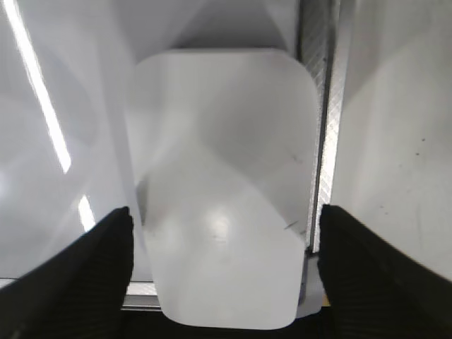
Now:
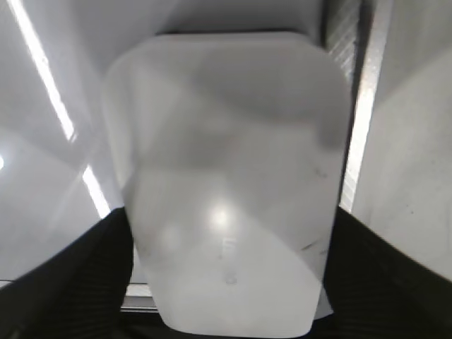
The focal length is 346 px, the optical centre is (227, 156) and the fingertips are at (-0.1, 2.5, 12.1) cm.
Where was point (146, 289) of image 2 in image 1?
[147, 288]
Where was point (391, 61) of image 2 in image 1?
[354, 74]
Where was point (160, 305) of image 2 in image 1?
[161, 294]
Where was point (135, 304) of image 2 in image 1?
[136, 303]
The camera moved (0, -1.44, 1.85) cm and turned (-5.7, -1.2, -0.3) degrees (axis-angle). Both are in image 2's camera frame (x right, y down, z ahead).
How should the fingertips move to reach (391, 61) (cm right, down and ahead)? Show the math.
Match in image 1: (354, 74)
Lens distortion: small
With the camera's turn undone = (354, 74) rotated by (5.7, 1.2, 0.3) degrees = (367, 37)
Disparity in x = 367 - 391 = -24 px
Pixels from centre = 367 - 227 = 140 px
Depth = (focal length · move right - pixels from centre · move ahead) / disparity = (346 · 0 - 140 · 1.85) / (-24) = (0 - 259) / (-24) = -259 / (-24) = 10.8 cm
Right of the camera = (x - centre x) · depth / focal length = (391 - 227) · 10.8 / 346 = 5.1 cm
Down from the camera = (y - centre y) · depth / focal length = (61 - 156) · 10.8 / 346 = -3.0 cm
Offset = (right, down, depth) - fingertips = (5.1, -3.0, 10.8) - (-0.1, 2.5, 12.1) = (5.2, -5.5, -1.3) cm
Would the fingertips close on that exact spot? no
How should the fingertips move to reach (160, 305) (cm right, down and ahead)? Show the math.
Match in image 1: (161, 294)
Lens distortion: small
With the camera's turn undone = (161, 294) rotated by (5.7, 1.2, 0.3) degrees = (170, 255)
Disparity in y = 255 - 305 = -50 px
Pixels from centre = 255 - 156 = 99 px
Depth = (focal length · move down - pixels from centre · move ahead) / disparity = (346 · (-1.44) - 99 · 1.85) / (-50) = (-498.24 - 183.15) / (-50) = -681.39 / (-50) = 13.6 cm
Right of the camera = (x - centre x) · depth / focal length = (160 - 227) · 13.6 / 346 = -2.6 cm
Down from the camera = (y - centre y) · depth / focal length = (305 - 156) · 13.6 / 346 = 5.9 cm
Offset = (right, down, depth) - fingertips = (-2.6, 5.9, 13.6) - (-0.1, 2.5, 12.1) = (-2.5, 3.4, 1.5) cm
Would the fingertips close on that exact spot? no
